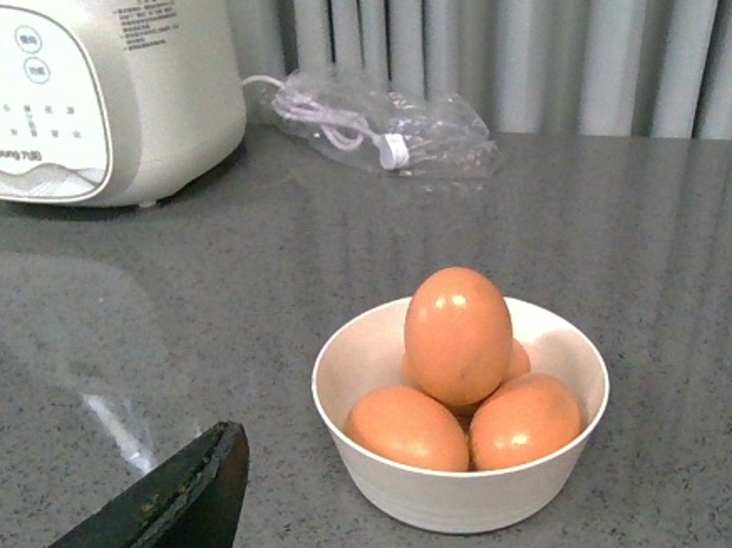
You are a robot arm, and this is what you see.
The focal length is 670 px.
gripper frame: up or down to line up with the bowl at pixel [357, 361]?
Move the gripper down.

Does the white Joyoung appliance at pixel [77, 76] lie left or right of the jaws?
That's left.

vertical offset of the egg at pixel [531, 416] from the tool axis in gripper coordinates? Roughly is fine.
It's 9 centimeters down.

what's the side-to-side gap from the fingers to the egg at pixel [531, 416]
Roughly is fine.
Should be 2 centimeters to the right.

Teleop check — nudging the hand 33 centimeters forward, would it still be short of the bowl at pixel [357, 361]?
no

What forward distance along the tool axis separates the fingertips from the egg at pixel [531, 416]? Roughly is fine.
That'd be 12 centimeters.

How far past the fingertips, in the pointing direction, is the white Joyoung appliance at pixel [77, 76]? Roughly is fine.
About 37 centimeters, forward only.

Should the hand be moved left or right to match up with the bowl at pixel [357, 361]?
Left, no doubt.

